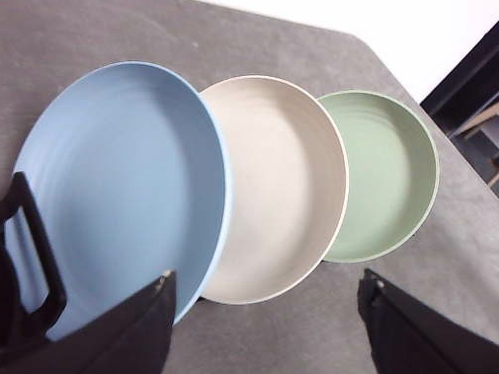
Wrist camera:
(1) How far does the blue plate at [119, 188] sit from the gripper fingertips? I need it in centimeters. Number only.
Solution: 24.4
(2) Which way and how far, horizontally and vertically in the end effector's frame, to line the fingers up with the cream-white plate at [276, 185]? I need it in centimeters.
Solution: right by 0.6 and down by 6.0
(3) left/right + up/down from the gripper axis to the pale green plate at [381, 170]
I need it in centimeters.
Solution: right by 12.9 and down by 8.2
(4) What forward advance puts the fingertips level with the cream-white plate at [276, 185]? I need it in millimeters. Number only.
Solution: 262
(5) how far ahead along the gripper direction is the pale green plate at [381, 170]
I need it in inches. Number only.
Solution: 14.9
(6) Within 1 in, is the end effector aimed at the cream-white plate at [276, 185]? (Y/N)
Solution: N
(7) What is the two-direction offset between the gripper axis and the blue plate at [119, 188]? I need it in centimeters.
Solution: left by 11.5 and down by 4.5
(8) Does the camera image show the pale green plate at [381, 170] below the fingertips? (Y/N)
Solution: N
